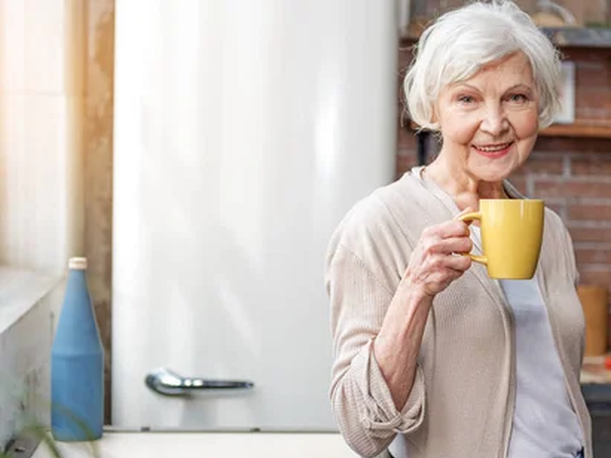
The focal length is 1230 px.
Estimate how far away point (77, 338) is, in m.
1.83
